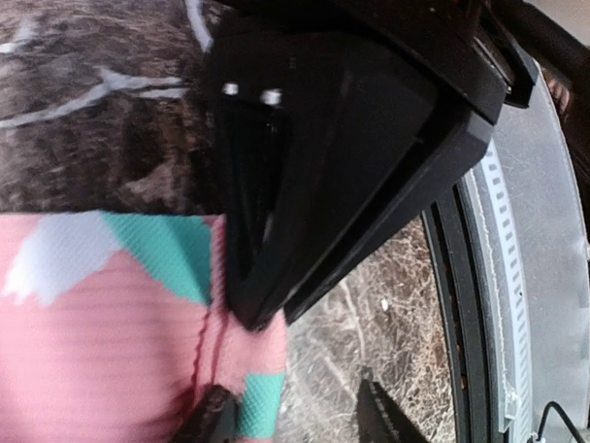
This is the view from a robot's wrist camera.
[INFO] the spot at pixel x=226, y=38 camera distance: 0.07 metres.
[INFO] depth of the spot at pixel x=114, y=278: 0.08 metres.
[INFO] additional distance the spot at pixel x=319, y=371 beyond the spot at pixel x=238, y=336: 0.03 metres.
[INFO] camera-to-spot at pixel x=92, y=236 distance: 0.08 metres.
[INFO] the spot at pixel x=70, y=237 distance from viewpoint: 0.08 metres.
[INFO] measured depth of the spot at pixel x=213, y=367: 0.09 metres.
